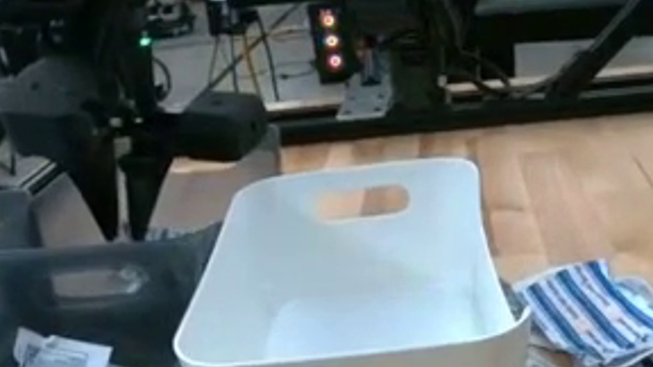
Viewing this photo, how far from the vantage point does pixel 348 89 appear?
84.7 cm

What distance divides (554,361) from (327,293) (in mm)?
149

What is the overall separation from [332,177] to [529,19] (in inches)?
28.14

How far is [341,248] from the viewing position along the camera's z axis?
0.446 meters

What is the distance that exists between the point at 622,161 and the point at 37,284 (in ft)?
1.502

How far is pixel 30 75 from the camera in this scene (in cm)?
39.9

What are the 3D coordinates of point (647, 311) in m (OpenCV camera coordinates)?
(0.165, 0.065, 0.360)

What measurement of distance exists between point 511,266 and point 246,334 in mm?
190

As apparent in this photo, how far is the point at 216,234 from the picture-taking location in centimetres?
38.9

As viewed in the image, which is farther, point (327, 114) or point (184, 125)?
point (327, 114)

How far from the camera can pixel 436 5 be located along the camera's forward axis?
72.3cm

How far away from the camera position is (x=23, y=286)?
0.393m

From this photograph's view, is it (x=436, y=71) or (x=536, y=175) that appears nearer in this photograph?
(x=536, y=175)

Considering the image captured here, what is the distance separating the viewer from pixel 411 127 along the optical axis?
2.469ft

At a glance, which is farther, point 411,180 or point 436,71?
point 436,71

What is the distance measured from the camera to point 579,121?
0.713m

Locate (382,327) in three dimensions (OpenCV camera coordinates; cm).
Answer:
(3.3, 8.3, 41.7)

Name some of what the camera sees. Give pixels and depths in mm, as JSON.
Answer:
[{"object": "white dish", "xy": [372, 327], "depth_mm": 419}]
